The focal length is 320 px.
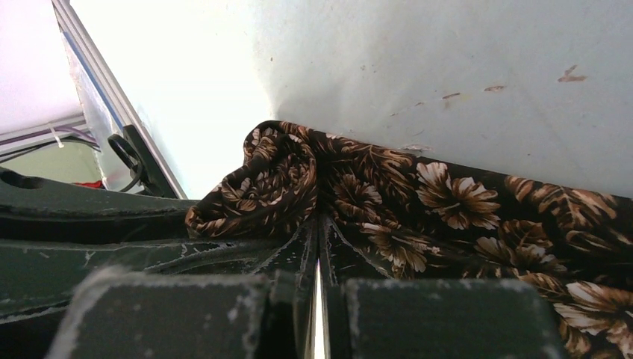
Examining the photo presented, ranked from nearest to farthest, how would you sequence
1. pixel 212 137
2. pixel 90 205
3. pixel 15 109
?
pixel 90 205 < pixel 212 137 < pixel 15 109

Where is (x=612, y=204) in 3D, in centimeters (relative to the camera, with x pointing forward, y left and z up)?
(6.5, -6.0, -0.5)

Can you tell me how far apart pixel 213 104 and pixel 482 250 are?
16.3 cm

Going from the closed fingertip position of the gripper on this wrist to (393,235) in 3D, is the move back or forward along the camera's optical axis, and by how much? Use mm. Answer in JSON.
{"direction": "back", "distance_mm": 36}

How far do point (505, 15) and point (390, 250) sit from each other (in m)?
0.077

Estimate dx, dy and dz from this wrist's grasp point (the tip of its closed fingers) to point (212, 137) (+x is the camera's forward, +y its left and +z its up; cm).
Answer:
(6.2, 7.0, 4.6)

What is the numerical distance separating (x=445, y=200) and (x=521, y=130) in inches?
1.10

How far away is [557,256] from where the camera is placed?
0.079 m

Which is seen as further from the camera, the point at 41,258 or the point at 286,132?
the point at 286,132

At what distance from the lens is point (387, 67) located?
0.321ft

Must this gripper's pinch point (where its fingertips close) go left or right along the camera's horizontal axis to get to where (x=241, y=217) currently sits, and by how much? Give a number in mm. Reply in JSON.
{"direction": "left", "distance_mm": 26}

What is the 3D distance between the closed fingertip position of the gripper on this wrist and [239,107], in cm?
7.3

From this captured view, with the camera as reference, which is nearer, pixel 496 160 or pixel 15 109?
pixel 496 160

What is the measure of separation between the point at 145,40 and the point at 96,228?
0.193 meters

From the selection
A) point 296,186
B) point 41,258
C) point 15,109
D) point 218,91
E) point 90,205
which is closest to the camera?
point 41,258

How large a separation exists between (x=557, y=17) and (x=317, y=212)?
0.334 ft

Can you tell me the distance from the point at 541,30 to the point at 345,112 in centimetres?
6.3

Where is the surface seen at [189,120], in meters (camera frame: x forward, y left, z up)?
(0.230, 0.093, 0.042)

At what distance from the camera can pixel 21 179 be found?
0.087m

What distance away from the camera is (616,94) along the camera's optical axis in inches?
2.49

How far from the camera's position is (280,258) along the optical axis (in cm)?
9.0

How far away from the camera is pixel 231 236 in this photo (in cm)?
11.1

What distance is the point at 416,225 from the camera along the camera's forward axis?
110 millimetres

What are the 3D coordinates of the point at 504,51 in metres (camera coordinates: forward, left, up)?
(0.074, -0.043, 0.030)

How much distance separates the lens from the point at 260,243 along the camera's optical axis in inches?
4.41

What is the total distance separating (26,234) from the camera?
0.080m

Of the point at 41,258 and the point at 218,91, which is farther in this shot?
the point at 218,91
